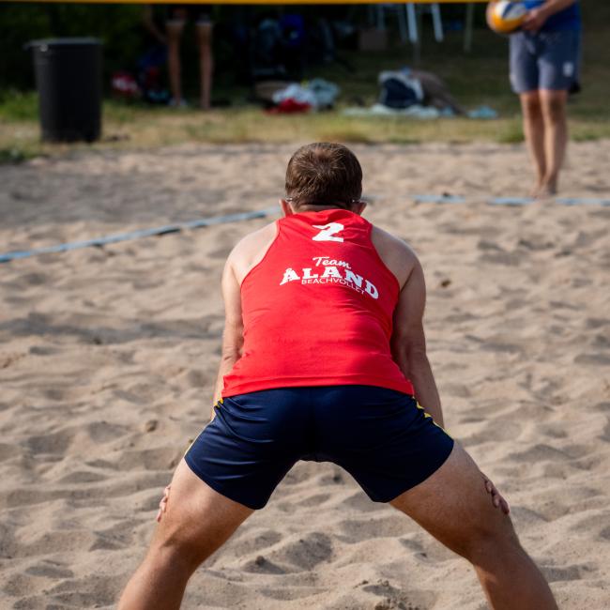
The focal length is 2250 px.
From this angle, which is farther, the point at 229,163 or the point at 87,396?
the point at 229,163

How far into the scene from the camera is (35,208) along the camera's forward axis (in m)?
16.0

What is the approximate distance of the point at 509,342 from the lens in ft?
32.3

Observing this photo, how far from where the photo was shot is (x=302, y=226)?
5027mm

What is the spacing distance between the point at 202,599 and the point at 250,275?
46.6 inches

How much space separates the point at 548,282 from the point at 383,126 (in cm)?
1222

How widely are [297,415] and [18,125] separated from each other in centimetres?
2024

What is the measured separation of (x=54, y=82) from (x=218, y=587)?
52.3 ft

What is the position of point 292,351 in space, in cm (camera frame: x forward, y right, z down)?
(458, -3, 9)

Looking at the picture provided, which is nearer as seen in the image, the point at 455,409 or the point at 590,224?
the point at 455,409

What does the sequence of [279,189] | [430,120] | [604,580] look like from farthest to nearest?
[430,120]
[279,189]
[604,580]

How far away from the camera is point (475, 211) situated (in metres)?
14.7

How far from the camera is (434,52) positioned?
36375 mm

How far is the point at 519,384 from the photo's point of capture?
881cm

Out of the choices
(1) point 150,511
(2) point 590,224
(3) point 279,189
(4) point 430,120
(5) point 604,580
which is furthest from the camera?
(4) point 430,120

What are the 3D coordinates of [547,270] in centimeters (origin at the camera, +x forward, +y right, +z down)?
(1198, 129, -18)

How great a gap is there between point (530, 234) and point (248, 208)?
2.90 m

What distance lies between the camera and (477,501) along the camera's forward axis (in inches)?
179

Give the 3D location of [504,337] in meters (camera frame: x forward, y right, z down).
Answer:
(9.95, 0.88, 0.14)

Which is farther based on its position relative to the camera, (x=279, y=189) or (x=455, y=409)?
(x=279, y=189)

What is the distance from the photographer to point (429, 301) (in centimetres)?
1101

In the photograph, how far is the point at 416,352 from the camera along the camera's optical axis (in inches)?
203

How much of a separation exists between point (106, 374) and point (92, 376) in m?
0.06
